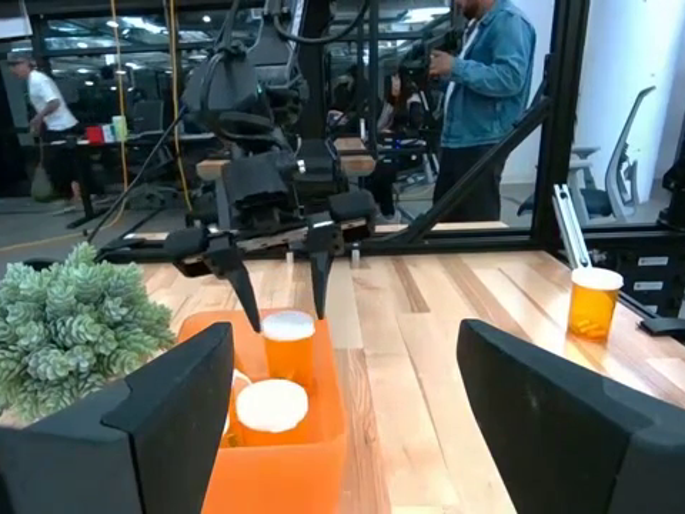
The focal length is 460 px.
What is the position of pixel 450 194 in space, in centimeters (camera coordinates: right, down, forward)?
(17.5, -10.2, 77.7)

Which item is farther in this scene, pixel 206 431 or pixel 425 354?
pixel 425 354

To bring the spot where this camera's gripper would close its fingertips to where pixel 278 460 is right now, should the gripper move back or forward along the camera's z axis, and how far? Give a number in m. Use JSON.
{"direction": "forward", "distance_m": 0.134}

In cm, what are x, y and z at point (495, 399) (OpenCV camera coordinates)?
(2.9, 2.7, 9.0)

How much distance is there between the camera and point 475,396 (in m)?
0.099

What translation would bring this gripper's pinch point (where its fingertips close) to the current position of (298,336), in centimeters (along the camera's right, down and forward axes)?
(-3.5, 3.9, 23.7)

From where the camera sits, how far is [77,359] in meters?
0.292

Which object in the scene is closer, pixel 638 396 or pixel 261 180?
pixel 638 396

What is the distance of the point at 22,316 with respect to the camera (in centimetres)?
28.9

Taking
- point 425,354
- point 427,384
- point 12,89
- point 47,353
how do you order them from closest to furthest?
point 47,353 < point 427,384 < point 425,354 < point 12,89

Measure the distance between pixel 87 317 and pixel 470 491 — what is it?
285 mm

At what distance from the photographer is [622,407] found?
0.066 m

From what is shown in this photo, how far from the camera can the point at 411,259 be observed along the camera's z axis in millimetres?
755

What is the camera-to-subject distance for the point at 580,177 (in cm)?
297.7

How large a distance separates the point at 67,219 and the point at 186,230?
4513 mm

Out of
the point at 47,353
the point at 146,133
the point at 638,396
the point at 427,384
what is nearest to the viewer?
the point at 638,396

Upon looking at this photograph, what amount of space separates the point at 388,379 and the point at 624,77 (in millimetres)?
3276

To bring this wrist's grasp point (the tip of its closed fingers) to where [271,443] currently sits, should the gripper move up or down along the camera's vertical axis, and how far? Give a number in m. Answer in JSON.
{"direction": "down", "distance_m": 0.090}

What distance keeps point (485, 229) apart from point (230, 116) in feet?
1.963

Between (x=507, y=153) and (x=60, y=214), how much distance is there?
15.405 feet

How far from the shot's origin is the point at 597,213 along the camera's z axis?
110.12 inches

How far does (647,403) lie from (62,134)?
175.71 inches

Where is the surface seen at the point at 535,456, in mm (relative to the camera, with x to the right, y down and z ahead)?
(32, 33, 78)

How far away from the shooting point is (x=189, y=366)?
7.9cm

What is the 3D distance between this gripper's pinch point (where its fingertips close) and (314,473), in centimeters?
17.4

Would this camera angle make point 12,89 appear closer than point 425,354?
No

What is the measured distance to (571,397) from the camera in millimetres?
69
